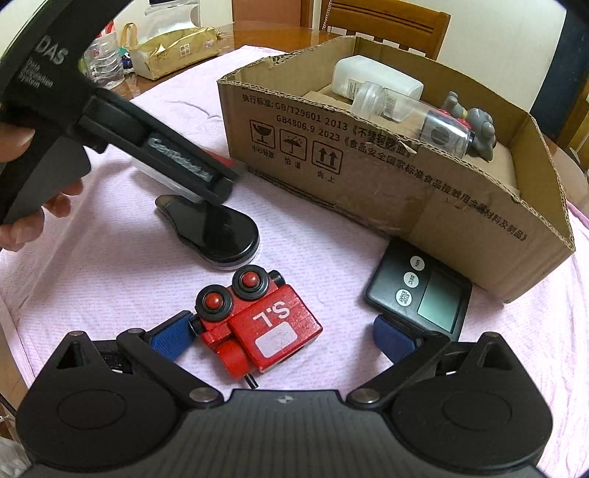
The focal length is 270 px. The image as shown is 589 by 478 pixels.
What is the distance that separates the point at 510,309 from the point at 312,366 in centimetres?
15.5

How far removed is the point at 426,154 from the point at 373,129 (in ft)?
0.097

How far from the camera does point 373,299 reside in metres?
0.149

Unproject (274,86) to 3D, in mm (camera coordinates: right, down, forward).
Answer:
(-10, -142, 203)

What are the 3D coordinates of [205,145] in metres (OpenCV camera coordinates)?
(-0.074, -0.099, 0.229)

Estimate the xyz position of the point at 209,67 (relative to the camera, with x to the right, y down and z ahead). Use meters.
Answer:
(-0.119, -0.288, 0.341)

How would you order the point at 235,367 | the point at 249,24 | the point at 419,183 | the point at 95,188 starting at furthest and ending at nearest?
the point at 249,24 > the point at 95,188 > the point at 419,183 > the point at 235,367

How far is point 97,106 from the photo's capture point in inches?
3.21

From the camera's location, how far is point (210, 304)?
114 mm

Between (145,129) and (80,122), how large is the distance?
0.101 feet

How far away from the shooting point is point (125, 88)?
12.83 inches

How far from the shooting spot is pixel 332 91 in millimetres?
262

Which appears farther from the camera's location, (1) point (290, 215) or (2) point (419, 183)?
(1) point (290, 215)

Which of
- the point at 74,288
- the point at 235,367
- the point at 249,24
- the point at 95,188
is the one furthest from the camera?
the point at 249,24

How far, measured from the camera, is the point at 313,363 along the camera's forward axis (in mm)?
138

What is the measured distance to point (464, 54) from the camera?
114.9cm

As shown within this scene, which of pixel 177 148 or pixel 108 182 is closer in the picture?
pixel 177 148

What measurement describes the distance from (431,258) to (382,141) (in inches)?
3.30

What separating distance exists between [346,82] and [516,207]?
0.208 m

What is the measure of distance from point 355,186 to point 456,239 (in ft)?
0.232

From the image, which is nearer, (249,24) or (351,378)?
(351,378)

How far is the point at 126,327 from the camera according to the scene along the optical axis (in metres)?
0.143

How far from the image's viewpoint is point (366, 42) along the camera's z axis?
0.260m
